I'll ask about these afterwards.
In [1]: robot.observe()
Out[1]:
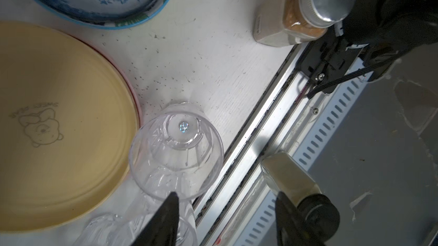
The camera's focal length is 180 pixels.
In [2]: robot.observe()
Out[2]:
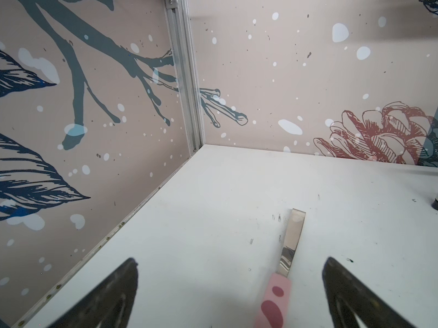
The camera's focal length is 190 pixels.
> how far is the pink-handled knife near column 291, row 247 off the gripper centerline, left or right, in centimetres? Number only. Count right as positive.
8.0
